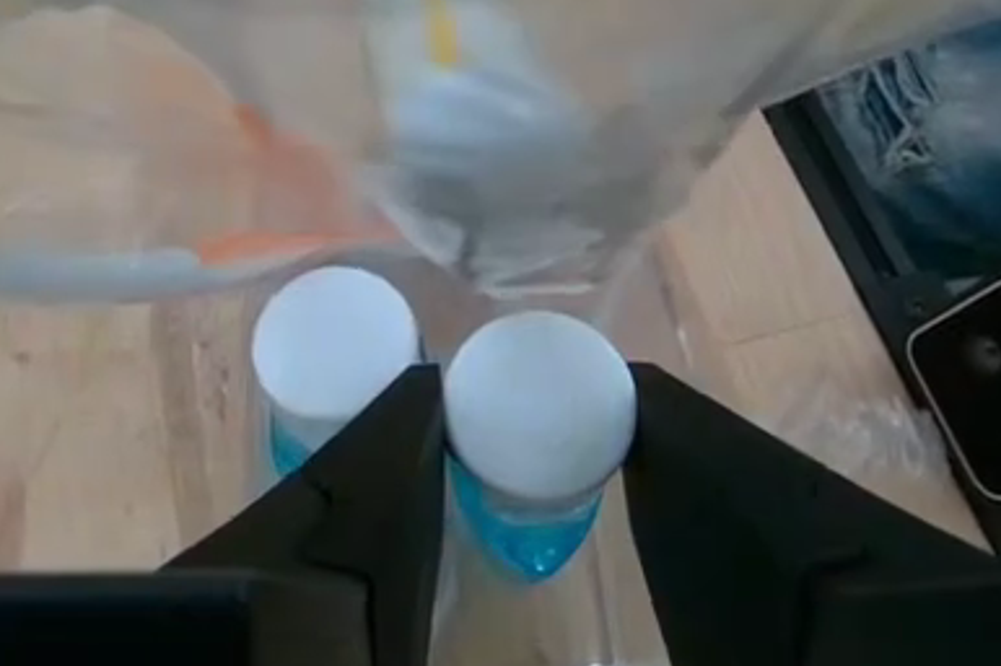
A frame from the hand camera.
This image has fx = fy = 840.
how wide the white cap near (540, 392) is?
approximately 2.2 cm
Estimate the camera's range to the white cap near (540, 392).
approximately 9.6 cm
